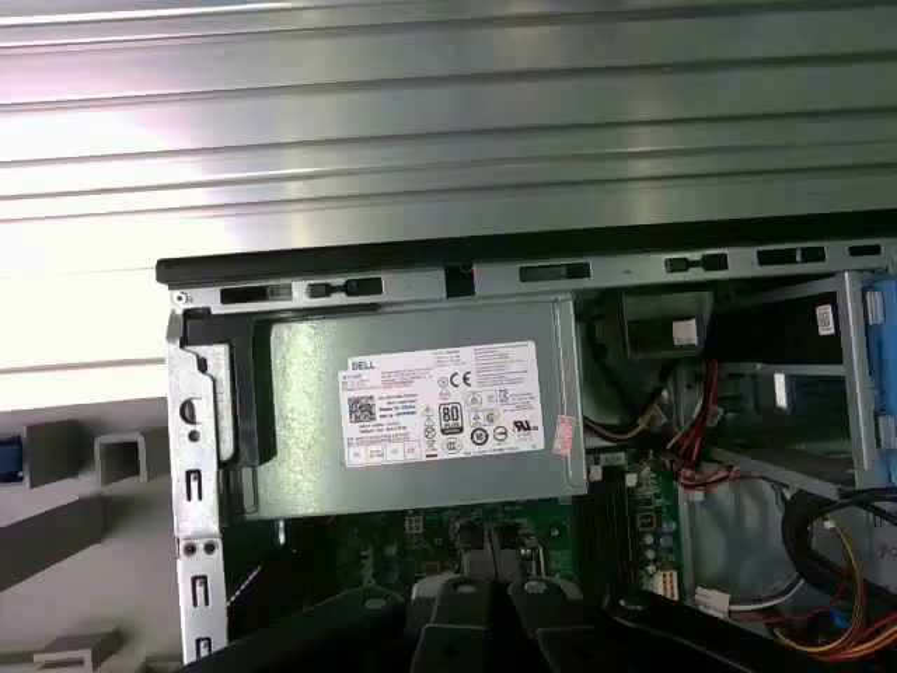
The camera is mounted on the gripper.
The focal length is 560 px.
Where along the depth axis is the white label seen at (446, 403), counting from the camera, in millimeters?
Around 215 mm.
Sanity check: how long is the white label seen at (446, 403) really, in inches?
Roughly 3.0 in.
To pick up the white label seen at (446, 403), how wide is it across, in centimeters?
Around 4.2 cm across.
